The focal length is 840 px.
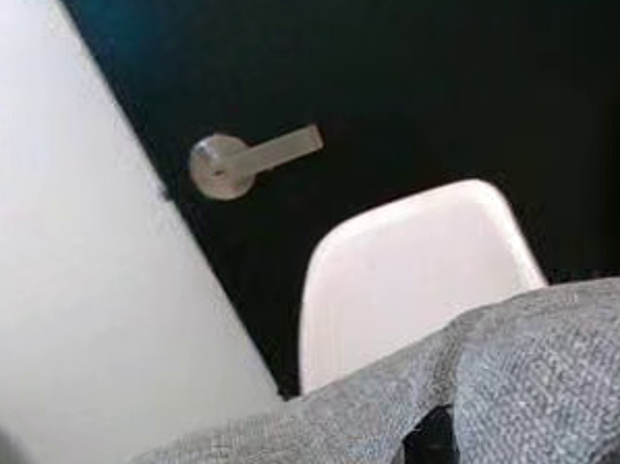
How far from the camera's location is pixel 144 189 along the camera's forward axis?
3.408 ft

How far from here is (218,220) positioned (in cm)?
101.1

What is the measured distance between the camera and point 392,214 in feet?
2.557

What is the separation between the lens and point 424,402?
116 mm

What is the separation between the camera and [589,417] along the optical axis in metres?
0.070

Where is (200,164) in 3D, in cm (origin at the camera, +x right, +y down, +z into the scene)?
(-12.2, -7.5, 99.6)

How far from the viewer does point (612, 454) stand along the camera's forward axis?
0.221 ft

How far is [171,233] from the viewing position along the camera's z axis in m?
1.045

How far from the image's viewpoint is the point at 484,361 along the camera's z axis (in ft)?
0.303

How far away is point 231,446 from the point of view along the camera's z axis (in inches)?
5.11
